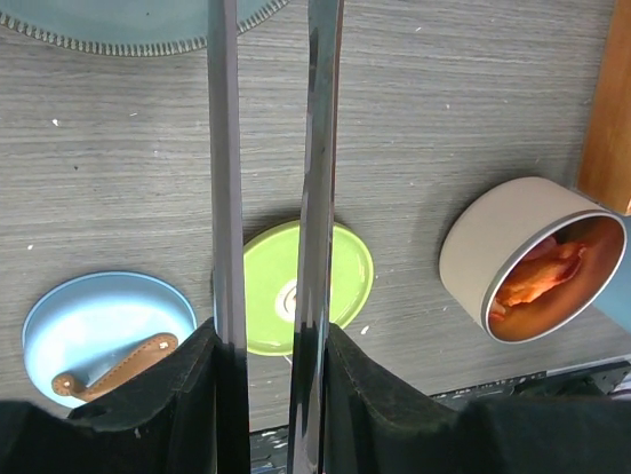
**To grab the teal plate at (124, 28), do I steer left or right?**
Left

**What is the fingertip distance to the brown leather strap? A rough figure will do.**
Approximately 16 cm

